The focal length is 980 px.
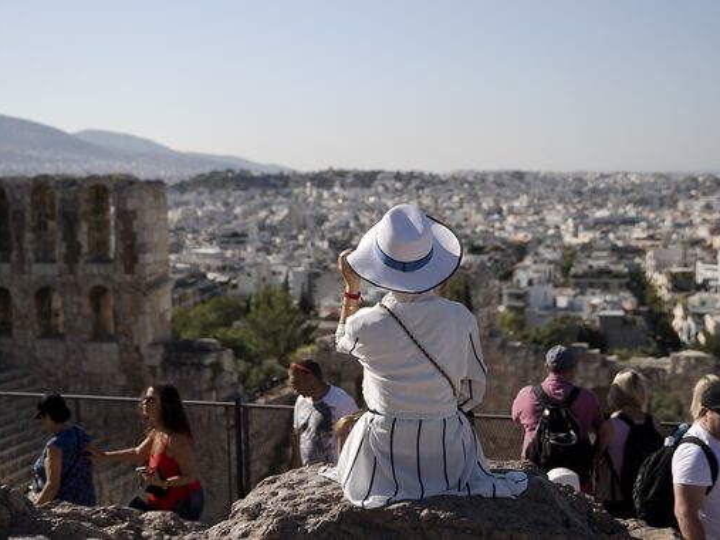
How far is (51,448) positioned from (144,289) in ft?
26.9

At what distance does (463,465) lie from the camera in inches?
166

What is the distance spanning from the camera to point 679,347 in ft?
154

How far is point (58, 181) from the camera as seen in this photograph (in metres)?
14.4

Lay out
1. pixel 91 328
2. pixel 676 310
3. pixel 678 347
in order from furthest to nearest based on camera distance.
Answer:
1. pixel 676 310
2. pixel 678 347
3. pixel 91 328

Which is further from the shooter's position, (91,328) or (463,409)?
(91,328)

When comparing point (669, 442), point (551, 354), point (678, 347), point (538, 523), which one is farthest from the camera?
point (678, 347)

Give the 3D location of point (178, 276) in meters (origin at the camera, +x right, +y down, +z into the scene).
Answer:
(-12.26, 0.43, 65.74)

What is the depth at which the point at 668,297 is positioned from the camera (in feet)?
244

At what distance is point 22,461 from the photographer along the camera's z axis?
1226 cm

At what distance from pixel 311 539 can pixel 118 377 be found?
35.7ft

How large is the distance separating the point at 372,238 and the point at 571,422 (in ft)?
6.71

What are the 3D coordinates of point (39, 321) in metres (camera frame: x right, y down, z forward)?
(-4.88, 0.79, 14.82)

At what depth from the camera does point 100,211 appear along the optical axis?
1465cm

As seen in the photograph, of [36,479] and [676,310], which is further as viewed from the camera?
[676,310]

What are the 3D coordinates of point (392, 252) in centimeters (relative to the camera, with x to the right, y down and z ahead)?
(14, -8, 422)

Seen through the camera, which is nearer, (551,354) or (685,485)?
(685,485)

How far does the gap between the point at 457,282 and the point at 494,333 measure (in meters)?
1.13

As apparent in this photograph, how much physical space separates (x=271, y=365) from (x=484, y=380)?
17.2 metres

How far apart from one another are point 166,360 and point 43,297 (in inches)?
97.3

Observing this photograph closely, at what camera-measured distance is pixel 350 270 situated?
4336 millimetres

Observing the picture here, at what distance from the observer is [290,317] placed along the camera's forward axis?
95.5 ft

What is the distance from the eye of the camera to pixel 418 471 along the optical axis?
4.15m
